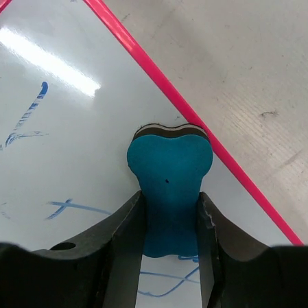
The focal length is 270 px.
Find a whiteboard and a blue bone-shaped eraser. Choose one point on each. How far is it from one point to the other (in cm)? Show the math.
Whiteboard: at (52, 137), depth ≈ 13.9 cm
Blue bone-shaped eraser: at (170, 184), depth ≈ 12.6 cm
Difference across the image ≈ 6.6 cm
Depth difference = 13.9 − 12.6 = 1.3 cm
Distance = √(difference across the image² + depth difference²) = √(6.6² + 1.3²) = 6.7 cm
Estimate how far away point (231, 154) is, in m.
0.24
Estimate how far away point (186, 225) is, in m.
0.14
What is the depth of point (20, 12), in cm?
11.3
